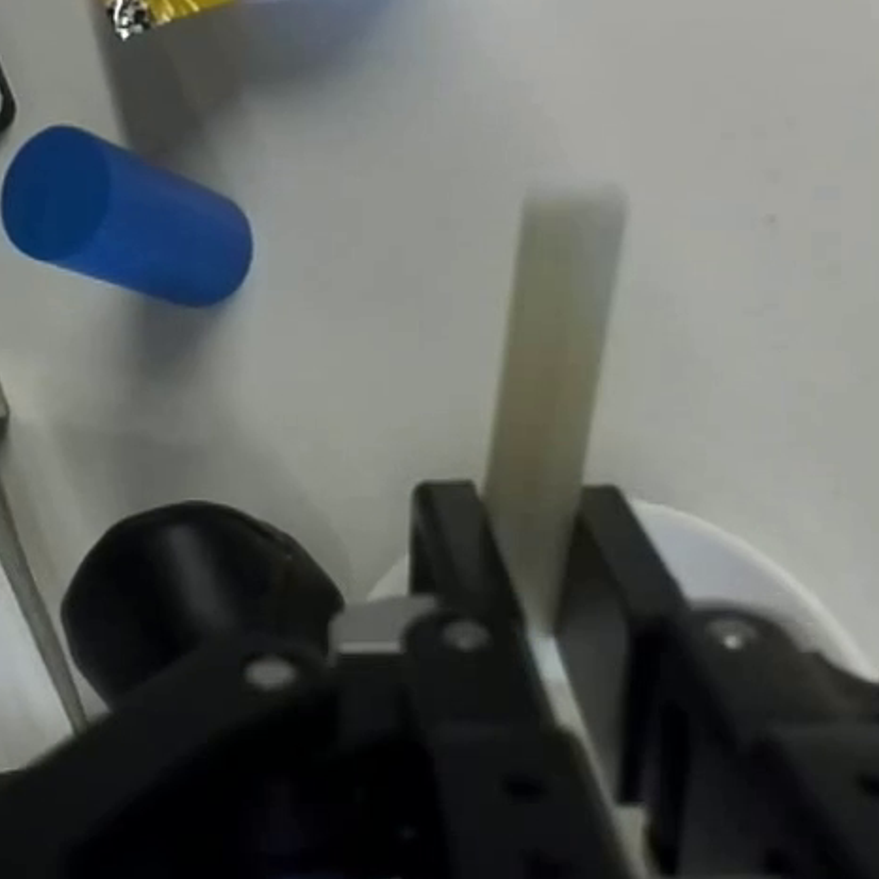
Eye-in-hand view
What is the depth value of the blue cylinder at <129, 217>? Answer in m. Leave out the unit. 0.299
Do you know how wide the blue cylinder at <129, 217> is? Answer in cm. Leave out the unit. 2.9
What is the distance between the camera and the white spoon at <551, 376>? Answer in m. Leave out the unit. 0.161
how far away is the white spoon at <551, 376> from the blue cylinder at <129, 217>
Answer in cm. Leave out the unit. 15.7
